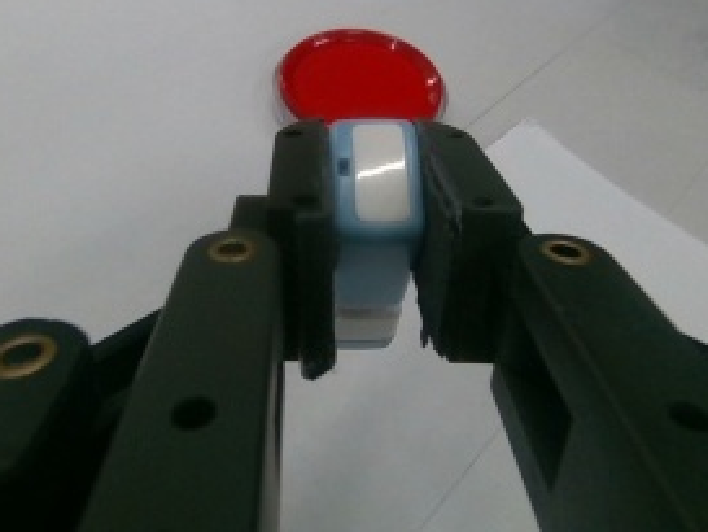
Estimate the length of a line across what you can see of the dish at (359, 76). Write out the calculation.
Actual size ≈ 7.5 cm
Edge pixels: (278, 78), (439, 73)
Apparent size = √((439 - 278)² + (78 - 73)²) = 161 px
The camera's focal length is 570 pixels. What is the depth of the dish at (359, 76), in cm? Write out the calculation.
Depth = focal length × actual size / apparent size = 570 × 7.5 / 161 = 26.6 cm
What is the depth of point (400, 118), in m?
0.246
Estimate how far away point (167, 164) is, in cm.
23.3
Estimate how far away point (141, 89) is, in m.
0.257
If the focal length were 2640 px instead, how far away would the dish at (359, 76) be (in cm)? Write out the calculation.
Depth = focal length × actual size / apparent size = 2640 × 7.5 / 161 = 123.0 cm
